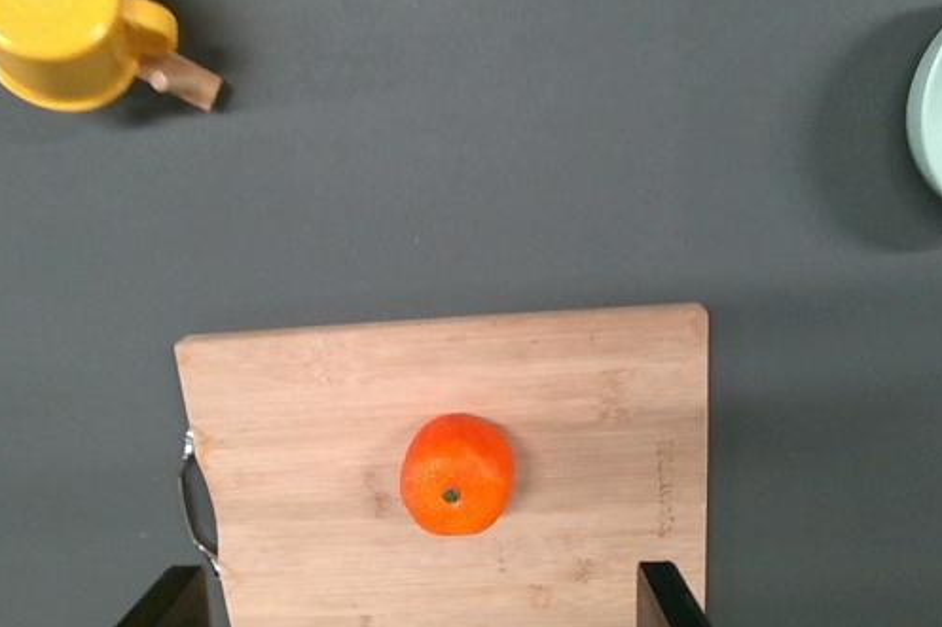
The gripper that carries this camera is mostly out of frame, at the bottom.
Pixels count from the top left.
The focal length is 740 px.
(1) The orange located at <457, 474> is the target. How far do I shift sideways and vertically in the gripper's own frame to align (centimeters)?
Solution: 0.2 cm right, then 3.9 cm down
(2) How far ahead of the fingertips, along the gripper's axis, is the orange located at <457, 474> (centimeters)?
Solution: 25.0 cm
